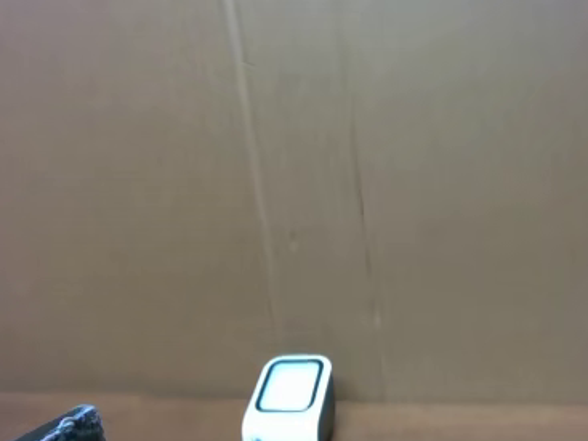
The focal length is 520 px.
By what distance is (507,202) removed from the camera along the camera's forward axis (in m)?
0.587

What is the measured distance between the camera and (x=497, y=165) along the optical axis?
583 mm

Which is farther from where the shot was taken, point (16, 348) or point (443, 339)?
point (16, 348)

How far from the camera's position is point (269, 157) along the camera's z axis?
27.22 inches

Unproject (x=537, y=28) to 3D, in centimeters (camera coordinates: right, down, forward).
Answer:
(26.1, -20.7, 53.8)

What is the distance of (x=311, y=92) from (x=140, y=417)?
1.706 ft

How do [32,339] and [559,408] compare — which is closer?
[559,408]

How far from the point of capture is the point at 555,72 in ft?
1.772

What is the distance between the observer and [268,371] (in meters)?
0.650

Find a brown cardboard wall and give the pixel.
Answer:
[489,167]

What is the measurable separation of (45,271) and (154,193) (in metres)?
0.262

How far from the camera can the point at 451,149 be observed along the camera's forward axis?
600mm

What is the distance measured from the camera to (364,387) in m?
0.702

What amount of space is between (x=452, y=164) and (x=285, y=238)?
0.240 meters

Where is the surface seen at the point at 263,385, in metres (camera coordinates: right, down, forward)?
(-0.035, 0.201, 0.632)

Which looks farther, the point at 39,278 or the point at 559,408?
the point at 39,278

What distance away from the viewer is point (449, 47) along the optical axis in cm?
57.7

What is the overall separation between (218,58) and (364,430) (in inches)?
19.93
